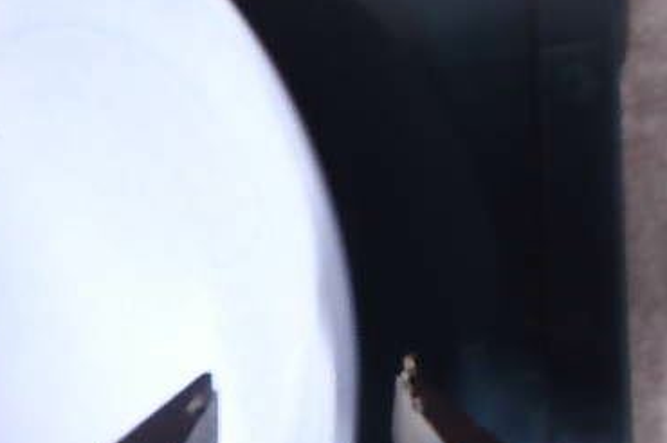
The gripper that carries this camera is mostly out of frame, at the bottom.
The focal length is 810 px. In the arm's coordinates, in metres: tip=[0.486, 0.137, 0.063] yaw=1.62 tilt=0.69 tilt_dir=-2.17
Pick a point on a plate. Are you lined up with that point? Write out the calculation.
Plate: pixel (27, 105)
Going straight down, the gripper lands at: (333, 426)
Gap right in the image ≈ -0.093 m
Gap up in the image ≈ 0.062 m
Image right, in the arm's axes = (cos(yaw), sin(yaw)) = (cos(1.62), sin(1.62)) = (-0.049, 0.999)
Image up, in the arm's axes = (-sin(yaw), cos(yaw)) = (-0.999, -0.049)
Move = gap right × image right + gap up × image up = -0.093 × (-0.049, 0.999) + 0.062 × (-0.999, -0.049) = (-0.057, -0.096) m
Goal = tip + move = (0.486, 0.137) + (-0.057, -0.096) = (0.429, 0.041) m
Distance to move = √((-0.057)² + (-0.096)²) = 0.112 m
Lined up (within 0.02 m)? 0.112 ≥ 0.02, so no
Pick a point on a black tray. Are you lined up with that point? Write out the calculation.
Black tray: pixel (435, 6)
Going straight down, the gripper lands at: (333, 426)
Gap right in the image ≈ 0.008 m
Gap up in the image ≈ 0.072 m
Image right, in the arm's axes = (cos(yaw), sin(yaw)) = (cos(1.62), sin(1.62)) = (-0.049, 0.999)
Image up, in the arm's axes = (-sin(yaw), cos(yaw)) = (-0.999, -0.049)
Move = gap right × image right + gap up × image up = 0.008 × (-0.049, 0.999) + 0.072 × (-0.999, -0.049) = (-0.072, 0.004) m
Goal = tip + move = (0.486, 0.137) + (-0.072, 0.004) = (0.414, 0.141) m
Distance to move = √((-0.072)² + 0.004²) = 0.072 m
Lined up (within 0.02 m)? 0.072 ≥ 0.02, so no
